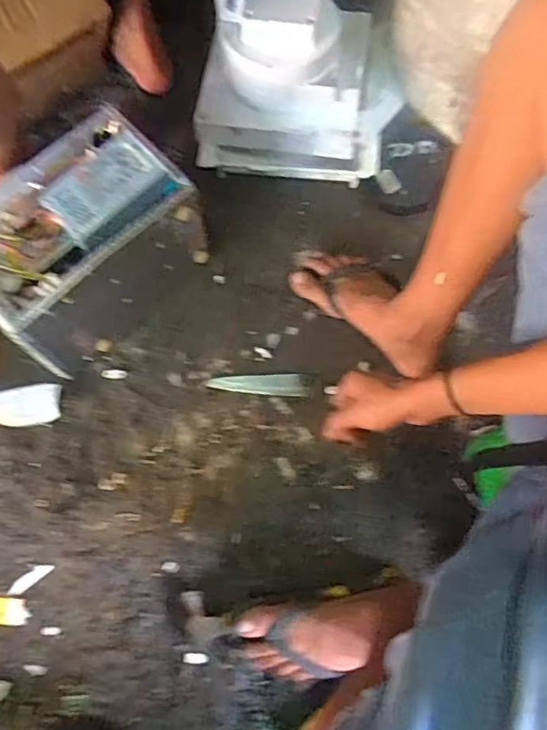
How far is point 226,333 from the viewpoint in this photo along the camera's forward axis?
86.0 centimetres

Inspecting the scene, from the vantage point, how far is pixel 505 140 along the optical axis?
1.822 ft

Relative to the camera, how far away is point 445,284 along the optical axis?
698mm

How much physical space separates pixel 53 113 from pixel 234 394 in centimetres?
56.0

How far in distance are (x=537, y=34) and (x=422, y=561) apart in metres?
0.604

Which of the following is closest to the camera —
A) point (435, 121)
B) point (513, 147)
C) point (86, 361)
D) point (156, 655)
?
point (513, 147)

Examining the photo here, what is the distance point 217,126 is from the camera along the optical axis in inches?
34.77

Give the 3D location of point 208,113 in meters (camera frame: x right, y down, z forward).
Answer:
(-0.096, -0.369, 0.868)

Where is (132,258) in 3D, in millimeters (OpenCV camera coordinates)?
(-204, -154, 842)

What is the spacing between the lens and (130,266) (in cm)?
84.5

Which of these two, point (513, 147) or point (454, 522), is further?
point (454, 522)

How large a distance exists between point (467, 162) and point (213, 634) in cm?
62.2

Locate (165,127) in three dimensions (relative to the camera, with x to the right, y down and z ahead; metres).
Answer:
(-0.194, -0.427, 1.060)

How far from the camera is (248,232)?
0.903m

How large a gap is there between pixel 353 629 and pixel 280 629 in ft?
0.291

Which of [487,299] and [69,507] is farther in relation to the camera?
[487,299]

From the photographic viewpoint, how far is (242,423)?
0.825 meters

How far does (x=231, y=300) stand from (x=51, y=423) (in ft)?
1.030

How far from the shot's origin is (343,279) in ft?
2.777

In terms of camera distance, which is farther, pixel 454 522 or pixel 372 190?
pixel 372 190

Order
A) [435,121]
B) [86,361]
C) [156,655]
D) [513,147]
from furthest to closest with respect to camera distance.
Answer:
1. [435,121]
2. [86,361]
3. [156,655]
4. [513,147]

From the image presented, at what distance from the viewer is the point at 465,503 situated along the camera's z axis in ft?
2.583

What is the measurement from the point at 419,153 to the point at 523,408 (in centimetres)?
51.4
